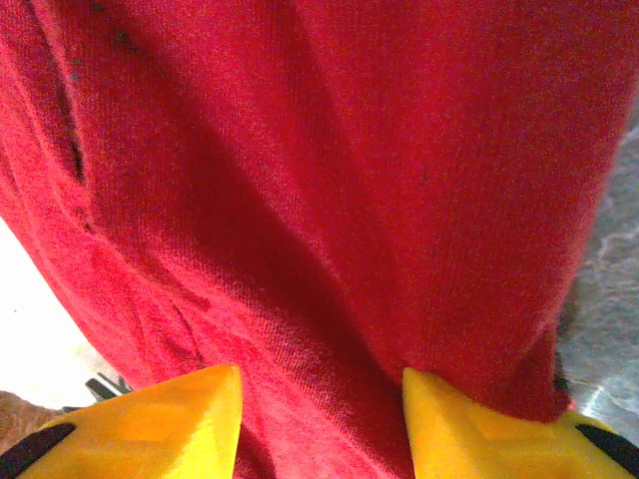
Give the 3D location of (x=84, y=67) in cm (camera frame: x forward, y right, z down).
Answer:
(8.5, -5.3, -3.7)

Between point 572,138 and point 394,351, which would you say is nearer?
point 572,138

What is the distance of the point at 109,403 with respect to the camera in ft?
0.230

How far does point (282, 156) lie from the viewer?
80 mm

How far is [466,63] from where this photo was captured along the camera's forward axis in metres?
0.054

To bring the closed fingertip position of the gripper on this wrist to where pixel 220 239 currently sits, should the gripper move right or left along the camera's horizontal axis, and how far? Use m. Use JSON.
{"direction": "left", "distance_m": 0.025}

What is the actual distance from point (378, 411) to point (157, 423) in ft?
0.164

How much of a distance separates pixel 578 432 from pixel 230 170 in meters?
0.082

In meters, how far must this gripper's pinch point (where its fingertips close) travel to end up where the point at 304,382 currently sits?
0.006

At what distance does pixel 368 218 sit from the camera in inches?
3.06

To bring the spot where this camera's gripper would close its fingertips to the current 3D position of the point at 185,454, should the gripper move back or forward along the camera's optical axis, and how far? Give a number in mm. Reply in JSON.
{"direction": "back", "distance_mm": 35}

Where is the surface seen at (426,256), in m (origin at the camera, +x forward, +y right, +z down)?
(0.072, 0.019, 0.004)

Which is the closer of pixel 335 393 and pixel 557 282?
pixel 557 282

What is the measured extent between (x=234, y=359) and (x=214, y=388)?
0.168ft

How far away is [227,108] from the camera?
0.081m

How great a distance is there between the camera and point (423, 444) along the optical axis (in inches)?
3.11

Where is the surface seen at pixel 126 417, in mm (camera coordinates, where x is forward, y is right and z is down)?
(68, -35, 32)

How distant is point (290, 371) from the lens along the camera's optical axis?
0.096m

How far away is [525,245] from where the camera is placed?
0.209 feet

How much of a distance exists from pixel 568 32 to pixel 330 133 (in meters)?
0.039

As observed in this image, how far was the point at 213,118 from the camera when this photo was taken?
0.084 metres

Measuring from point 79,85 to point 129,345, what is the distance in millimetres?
110

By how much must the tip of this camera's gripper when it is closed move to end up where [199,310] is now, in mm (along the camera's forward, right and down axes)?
(16, -35, -14)

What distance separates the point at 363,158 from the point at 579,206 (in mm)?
36

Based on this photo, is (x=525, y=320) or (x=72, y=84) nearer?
(x=525, y=320)
